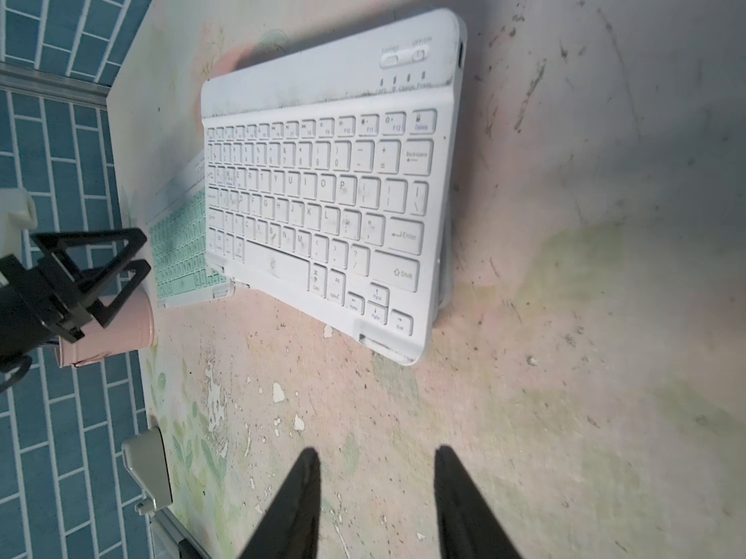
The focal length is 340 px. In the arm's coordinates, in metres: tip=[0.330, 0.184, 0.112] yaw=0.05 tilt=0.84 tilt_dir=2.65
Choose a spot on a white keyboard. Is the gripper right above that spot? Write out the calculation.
White keyboard: pixel (327, 177)
Going straight down, the gripper lands at: (511, 365)
Gap right in the image ≈ -0.096 m
Gap up in the image ≈ 0.091 m
Image right, in the arm's axes = (cos(yaw), sin(yaw)) = (cos(0.05), sin(0.05)) = (0.999, 0.050)
Image up, in the arm's axes = (-sin(yaw), cos(yaw)) = (-0.050, 0.999)
Move = gap right × image right + gap up × image up = -0.096 × (0.999, 0.050) + 0.091 × (-0.050, 0.999) = (-0.100, 0.086) m
Goal = tip + move = (0.330, 0.184) + (-0.100, 0.086) = (0.230, 0.270) m
Distance to move = √((-0.100)² + 0.086²) = 0.132 m
Lined up (within 0.02 m)? 0.132 ≥ 0.02, so no
